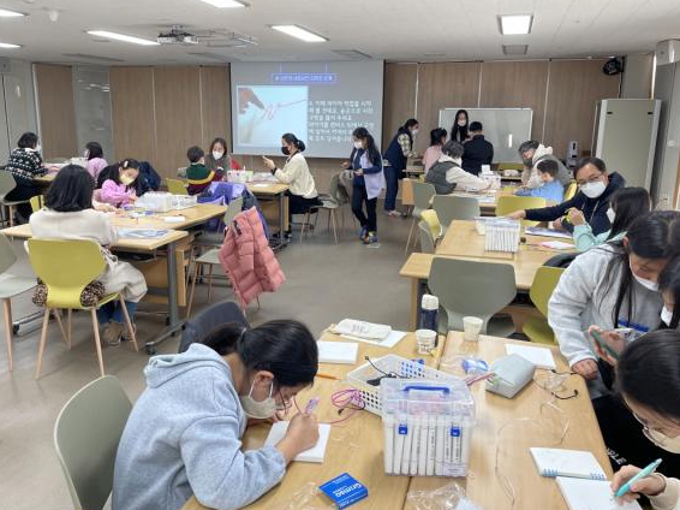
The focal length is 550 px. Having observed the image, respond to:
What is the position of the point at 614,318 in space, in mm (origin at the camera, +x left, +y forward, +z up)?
(-1077, 2169, -247)

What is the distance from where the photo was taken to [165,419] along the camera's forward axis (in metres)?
1.33

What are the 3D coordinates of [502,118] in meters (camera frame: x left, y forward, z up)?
(-2.92, 9.81, 2.45)

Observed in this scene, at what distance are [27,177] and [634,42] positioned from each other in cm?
837

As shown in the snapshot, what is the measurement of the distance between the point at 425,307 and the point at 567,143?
857 cm

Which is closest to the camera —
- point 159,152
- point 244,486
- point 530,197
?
point 244,486

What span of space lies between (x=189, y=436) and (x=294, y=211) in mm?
5903

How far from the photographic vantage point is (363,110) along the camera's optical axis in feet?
33.8

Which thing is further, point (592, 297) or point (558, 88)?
point (558, 88)

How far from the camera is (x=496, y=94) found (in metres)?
9.96

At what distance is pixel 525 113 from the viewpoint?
9721mm

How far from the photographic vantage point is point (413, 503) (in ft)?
4.36

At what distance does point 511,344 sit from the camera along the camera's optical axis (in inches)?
88.5

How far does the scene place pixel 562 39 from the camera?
289 inches

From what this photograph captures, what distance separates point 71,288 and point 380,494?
2.66 meters

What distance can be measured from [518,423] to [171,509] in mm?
1021

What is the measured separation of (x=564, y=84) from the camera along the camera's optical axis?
961 centimetres

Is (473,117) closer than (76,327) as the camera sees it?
No

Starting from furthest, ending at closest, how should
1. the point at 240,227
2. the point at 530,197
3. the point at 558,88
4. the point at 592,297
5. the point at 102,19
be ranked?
the point at 558,88, the point at 102,19, the point at 530,197, the point at 240,227, the point at 592,297

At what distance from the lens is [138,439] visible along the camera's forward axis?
53.8 inches

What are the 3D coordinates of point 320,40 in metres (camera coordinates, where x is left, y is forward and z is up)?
(0.28, 7.65, 3.02)

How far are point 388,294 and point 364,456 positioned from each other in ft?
12.0
